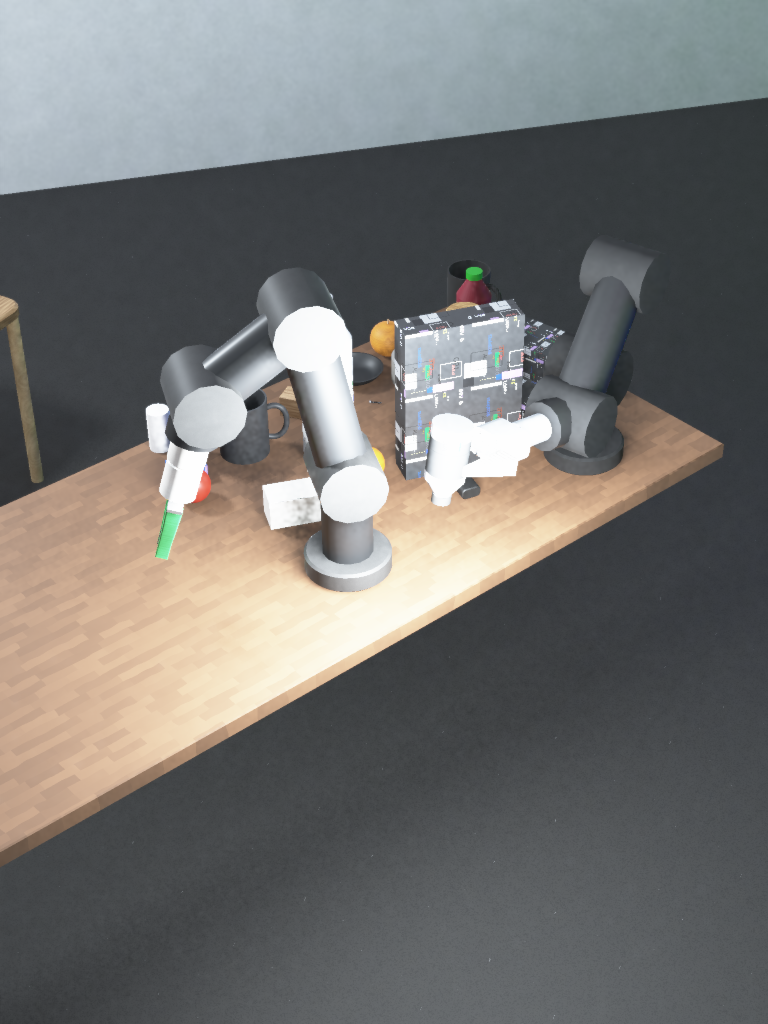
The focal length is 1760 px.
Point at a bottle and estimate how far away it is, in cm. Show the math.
Position in the image: (447, 455)
Endpoints: (439, 505), (454, 414)
Size in the image = √((454 - 439)² + (505 - 414)²) = 92 px
Actual size ≈ 14.1 cm
Depth = focal length · actual size / size in the image = 1760 · 14.1 / 92 = 269.7 cm
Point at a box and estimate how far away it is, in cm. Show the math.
Position in the image: (455, 373)
Endpoints: (395, 390), (521, 388)
Size in the image = √((521 - 395)² + (390 - 388)²) = 126 px
Actual size ≈ 21.3 cm
Depth = focal length · actual size / size in the image = 1760 · 21.3 / 126 = 297.5 cm
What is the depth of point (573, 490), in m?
2.947
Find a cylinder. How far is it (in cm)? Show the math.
Position in the image: (157, 427)
Endpoints: (156, 404), (159, 452)
Size in the image = √((159 - 156)² + (452 - 404)²) = 48 px
Actual size ≈ 8.4 cm
Depth = focal length · actual size / size in the image = 1760 · 8.4 / 48 = 308.0 cm
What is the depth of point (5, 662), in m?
2.617
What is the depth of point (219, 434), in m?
2.515
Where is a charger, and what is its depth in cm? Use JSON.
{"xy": [469, 489], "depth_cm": 292.0}
